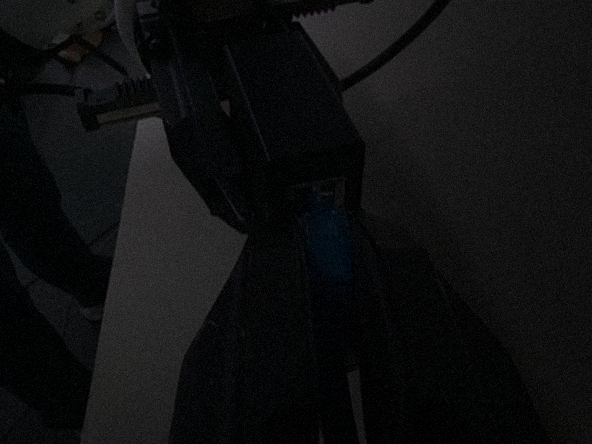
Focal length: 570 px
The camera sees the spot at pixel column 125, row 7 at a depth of 16.7 cm.
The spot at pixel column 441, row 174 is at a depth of 25.0 cm.
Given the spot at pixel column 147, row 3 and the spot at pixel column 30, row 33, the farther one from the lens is the spot at pixel column 30, row 33.
